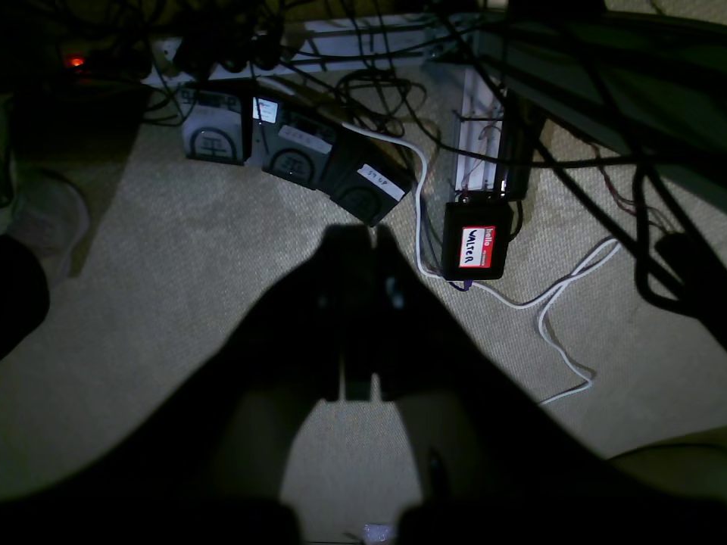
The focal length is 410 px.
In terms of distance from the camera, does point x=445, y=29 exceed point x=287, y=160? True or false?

False

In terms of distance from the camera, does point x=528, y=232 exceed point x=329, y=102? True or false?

True

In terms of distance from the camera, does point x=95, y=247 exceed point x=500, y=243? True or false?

True

